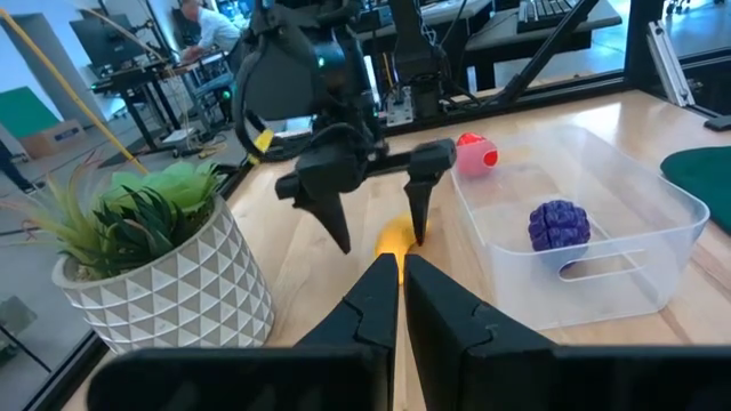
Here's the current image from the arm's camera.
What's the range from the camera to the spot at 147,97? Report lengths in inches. 155.9
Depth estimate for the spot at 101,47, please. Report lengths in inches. 136.0
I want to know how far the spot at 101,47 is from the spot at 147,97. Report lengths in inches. 24.3
